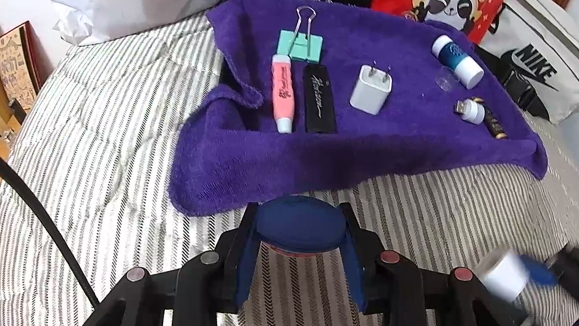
In the real world, how wide is the white charger at (371, 89) (inches)?
1.1 inches.
what's the real distance the purple towel at (233, 159) to the brown tube at (492, 122)
Give it in inches.
10.9 inches.
Which one is deeper in the image, the purple towel or the brown tube?
The brown tube.
